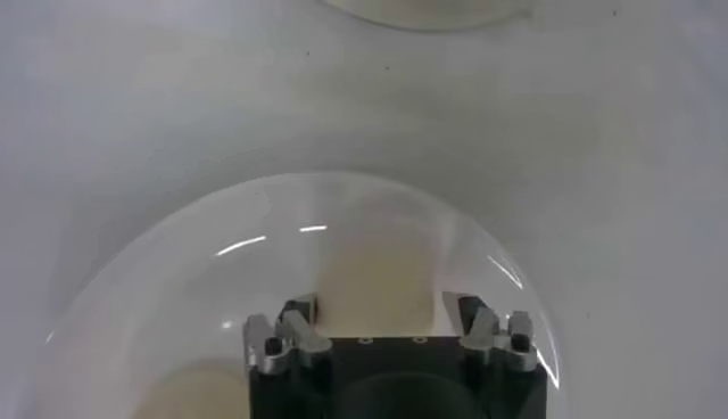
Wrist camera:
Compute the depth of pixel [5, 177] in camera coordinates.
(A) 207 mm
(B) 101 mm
(A)
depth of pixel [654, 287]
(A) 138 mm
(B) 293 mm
(B)
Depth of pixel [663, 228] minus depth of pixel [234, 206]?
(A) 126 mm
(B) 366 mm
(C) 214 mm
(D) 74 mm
(D)
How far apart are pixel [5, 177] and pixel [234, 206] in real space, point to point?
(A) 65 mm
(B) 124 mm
(B)
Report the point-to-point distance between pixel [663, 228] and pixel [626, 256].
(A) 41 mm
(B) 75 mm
(A)
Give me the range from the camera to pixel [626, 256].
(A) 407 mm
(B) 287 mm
(B)
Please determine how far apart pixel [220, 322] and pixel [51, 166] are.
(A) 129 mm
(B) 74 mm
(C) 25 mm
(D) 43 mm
(A)
